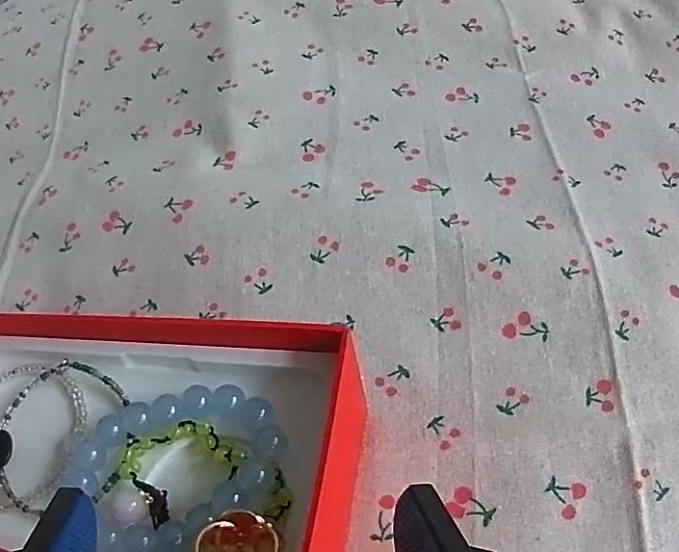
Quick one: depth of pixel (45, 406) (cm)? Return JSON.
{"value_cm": 20.3}

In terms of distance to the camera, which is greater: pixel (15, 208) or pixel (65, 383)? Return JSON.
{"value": "pixel (15, 208)"}

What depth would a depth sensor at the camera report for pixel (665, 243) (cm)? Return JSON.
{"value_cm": 24.2}

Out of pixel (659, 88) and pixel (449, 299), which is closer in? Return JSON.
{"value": "pixel (449, 299)"}

